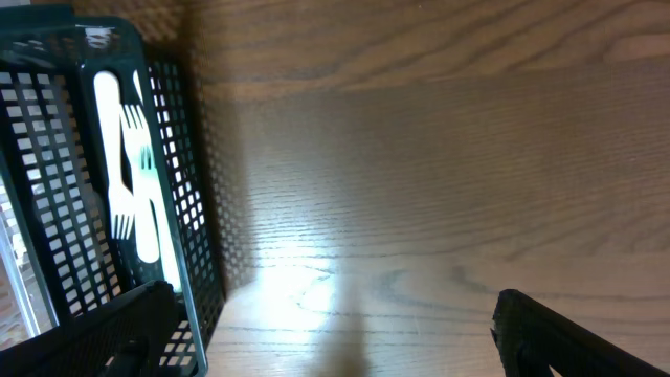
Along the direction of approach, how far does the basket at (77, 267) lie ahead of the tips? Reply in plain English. 173 millimeters.
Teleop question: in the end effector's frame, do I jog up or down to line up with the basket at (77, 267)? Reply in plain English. The gripper should go down.
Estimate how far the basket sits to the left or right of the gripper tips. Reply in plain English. That's 231 millimeters left.
